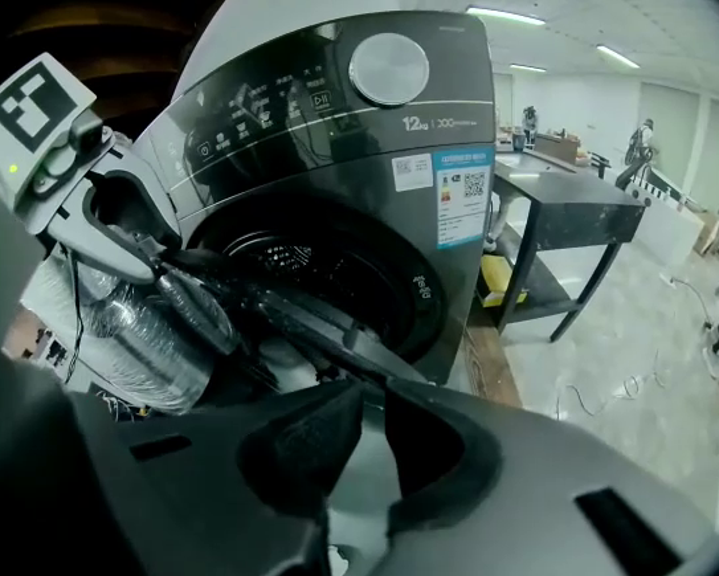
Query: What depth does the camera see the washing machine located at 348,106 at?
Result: 5.4 in
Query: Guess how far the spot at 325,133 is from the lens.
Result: 6.1 in
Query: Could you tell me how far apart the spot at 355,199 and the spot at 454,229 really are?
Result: 4.7 in
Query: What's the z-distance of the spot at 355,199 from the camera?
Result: 7.7 in
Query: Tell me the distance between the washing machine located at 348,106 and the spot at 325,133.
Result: 1.3 in
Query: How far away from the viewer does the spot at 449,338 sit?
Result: 15.2 in
